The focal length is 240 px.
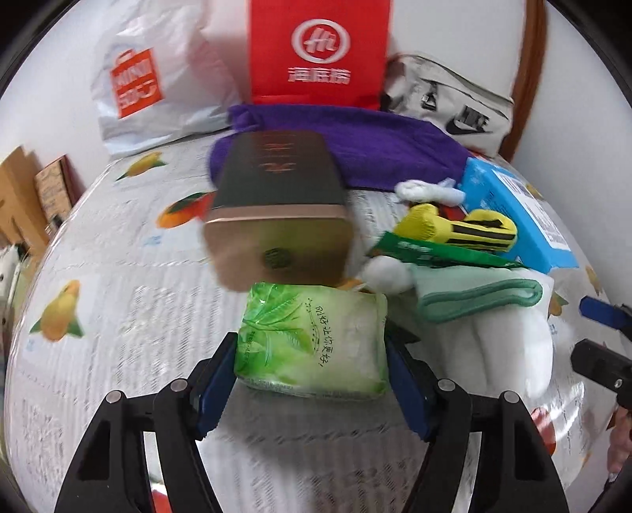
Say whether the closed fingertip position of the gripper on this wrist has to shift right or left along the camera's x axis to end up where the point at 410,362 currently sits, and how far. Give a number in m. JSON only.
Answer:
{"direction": "right", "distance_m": 0.039}

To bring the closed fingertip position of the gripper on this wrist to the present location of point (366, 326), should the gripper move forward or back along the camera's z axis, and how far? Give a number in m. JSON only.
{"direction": "back", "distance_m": 0.022}

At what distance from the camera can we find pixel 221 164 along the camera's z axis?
194mm

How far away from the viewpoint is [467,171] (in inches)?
8.59

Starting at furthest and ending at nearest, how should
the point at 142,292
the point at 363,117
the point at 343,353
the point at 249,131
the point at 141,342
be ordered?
the point at 363,117
the point at 249,131
the point at 142,292
the point at 141,342
the point at 343,353

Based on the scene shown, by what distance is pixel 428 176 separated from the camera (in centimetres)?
22.8

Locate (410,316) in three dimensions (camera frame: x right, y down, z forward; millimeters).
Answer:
(67, 29, 154)

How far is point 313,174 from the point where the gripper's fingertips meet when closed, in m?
0.10

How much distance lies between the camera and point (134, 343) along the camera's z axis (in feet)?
0.41

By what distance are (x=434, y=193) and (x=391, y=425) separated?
0.20 metres

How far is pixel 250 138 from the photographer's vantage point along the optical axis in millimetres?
168

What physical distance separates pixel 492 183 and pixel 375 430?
24.4cm

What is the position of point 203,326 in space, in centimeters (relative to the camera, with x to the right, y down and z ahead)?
(-6.8, 3.3, 13.9)

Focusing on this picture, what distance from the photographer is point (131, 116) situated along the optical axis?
22.4 cm

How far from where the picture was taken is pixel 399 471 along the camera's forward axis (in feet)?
0.31

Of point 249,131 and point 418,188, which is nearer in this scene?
point 418,188

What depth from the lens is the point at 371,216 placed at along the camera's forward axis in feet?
0.70

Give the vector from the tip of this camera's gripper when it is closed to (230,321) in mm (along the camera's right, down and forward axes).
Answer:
(-51, -5, 13)

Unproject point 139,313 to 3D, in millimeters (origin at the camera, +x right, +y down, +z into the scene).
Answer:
(-121, 28, 138)

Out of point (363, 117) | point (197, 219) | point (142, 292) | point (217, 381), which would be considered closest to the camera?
point (217, 381)

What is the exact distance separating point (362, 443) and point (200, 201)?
0.24 m

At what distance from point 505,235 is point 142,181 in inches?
15.31

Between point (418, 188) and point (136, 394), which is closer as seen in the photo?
point (136, 394)

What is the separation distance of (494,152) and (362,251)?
0.53 m

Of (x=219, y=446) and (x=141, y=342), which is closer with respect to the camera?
(x=219, y=446)

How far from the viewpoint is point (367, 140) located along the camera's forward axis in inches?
12.77

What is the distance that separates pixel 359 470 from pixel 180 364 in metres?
0.12
